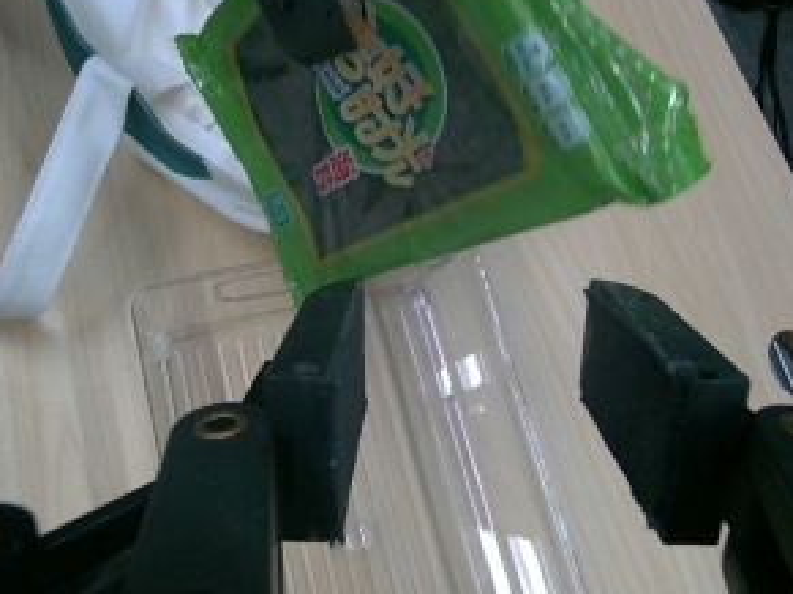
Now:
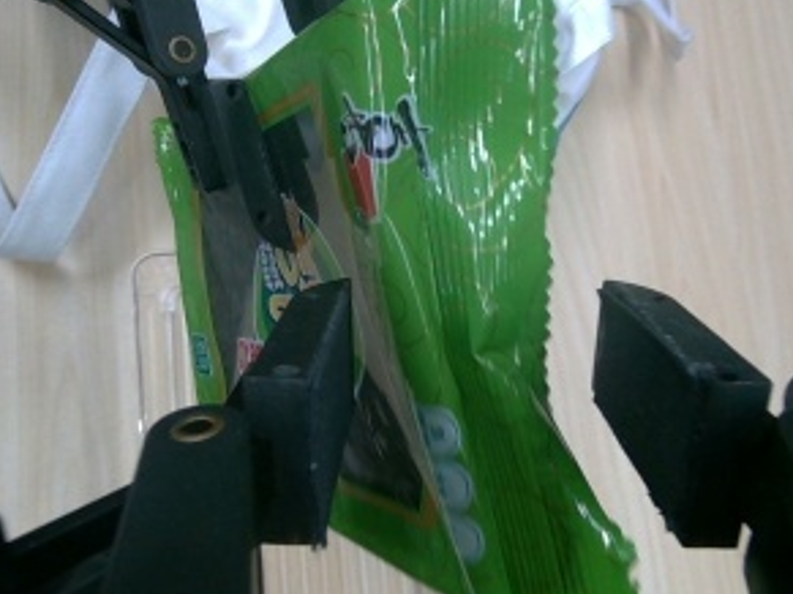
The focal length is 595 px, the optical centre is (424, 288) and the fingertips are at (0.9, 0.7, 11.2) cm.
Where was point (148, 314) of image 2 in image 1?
[144, 361]
